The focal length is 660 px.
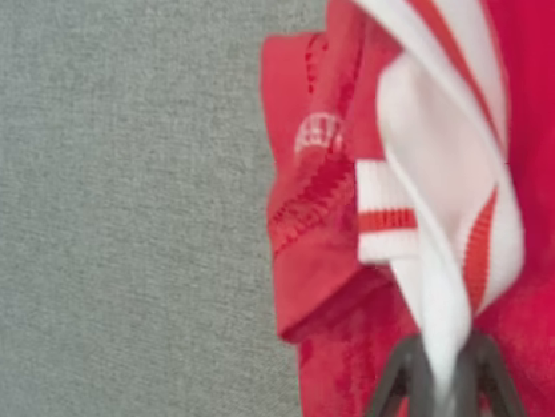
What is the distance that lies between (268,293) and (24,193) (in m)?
0.111

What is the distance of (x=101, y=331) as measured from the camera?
226 mm

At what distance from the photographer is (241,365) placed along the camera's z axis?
18.8cm

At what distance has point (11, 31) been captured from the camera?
10.18 inches

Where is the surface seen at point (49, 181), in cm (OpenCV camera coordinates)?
(-7.4, -0.8, 24.1)

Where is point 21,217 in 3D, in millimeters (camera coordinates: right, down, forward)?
(-86, 4, 251)

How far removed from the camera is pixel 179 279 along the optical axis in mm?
203

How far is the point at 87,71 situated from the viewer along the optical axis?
0.758 ft

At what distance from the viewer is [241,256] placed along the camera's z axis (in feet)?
0.614

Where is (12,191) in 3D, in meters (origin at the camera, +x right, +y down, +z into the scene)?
(-0.090, -0.005, 0.255)

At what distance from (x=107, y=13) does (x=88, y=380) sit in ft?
0.387

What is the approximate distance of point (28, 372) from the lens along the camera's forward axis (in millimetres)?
254

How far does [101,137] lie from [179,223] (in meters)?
0.043

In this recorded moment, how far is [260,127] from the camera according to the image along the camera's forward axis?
0.185 m

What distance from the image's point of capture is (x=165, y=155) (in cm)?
20.7
